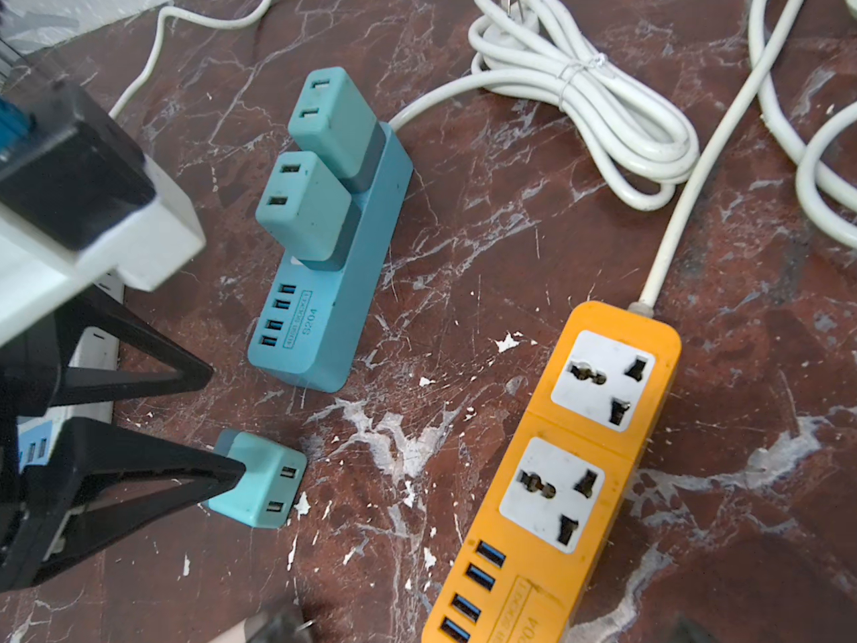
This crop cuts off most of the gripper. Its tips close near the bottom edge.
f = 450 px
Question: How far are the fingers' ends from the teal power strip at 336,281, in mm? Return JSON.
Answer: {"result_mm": 209}

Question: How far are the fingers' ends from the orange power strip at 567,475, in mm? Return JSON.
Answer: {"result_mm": 99}

